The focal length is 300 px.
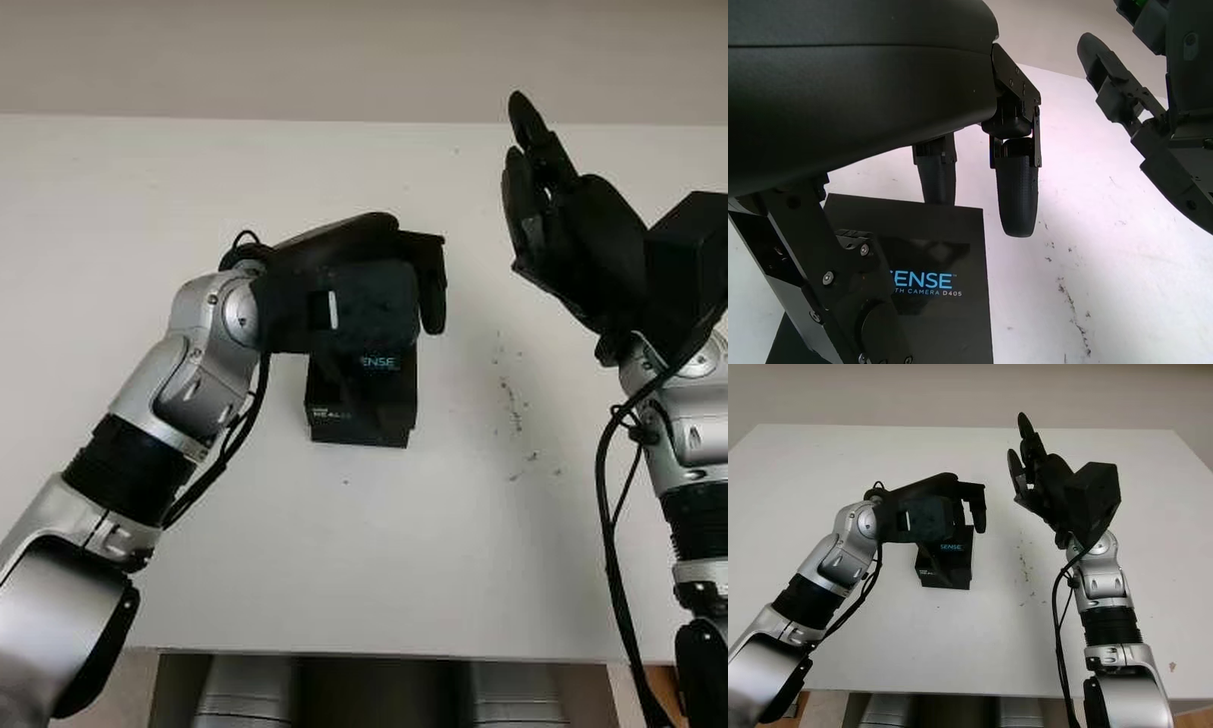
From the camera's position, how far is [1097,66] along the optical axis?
217 mm

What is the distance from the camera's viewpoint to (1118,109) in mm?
203
